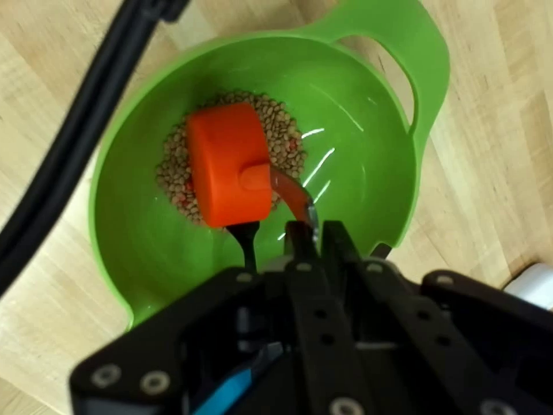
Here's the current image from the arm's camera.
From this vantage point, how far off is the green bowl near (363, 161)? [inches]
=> 11.3 inches
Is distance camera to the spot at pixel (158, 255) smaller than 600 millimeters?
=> yes
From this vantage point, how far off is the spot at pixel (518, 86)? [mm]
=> 368 millimeters
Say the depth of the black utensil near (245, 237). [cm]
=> 29.7 centimeters
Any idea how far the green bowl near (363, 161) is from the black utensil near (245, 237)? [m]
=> 0.095 meters
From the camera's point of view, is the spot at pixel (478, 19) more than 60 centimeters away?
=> no
